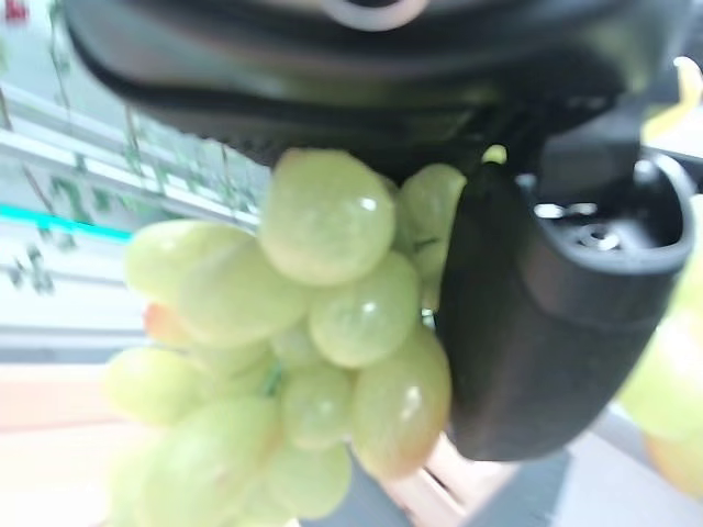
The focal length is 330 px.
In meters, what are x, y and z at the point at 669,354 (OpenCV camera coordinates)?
(0.086, 0.023, 0.095)

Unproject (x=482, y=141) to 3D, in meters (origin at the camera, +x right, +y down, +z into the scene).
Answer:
(0.022, -0.026, 0.066)

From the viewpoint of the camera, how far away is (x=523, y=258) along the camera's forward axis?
0.185ft

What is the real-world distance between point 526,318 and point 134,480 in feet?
0.33

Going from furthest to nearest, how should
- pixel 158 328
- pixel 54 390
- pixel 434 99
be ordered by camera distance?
1. pixel 54 390
2. pixel 158 328
3. pixel 434 99

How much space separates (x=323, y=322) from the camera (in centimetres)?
6.9

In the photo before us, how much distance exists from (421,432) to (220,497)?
0.05m

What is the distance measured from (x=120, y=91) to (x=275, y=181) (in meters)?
0.03

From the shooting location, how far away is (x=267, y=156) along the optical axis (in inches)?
2.60

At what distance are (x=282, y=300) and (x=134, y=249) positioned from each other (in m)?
0.04

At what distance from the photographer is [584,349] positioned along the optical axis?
6.3 cm

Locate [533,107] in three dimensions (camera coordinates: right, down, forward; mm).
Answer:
(28, -28, 56)

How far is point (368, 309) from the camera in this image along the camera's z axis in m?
0.07

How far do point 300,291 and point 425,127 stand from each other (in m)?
0.04

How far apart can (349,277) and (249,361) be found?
35mm

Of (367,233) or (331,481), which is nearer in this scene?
(367,233)

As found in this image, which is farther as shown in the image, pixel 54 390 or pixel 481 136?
pixel 54 390

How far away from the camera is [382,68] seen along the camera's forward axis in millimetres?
51

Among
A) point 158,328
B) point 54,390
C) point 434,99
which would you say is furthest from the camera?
point 54,390

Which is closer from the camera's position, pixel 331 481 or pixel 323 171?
pixel 323 171

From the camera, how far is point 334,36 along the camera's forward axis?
48mm

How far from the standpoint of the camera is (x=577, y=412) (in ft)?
0.23

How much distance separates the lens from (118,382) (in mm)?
84
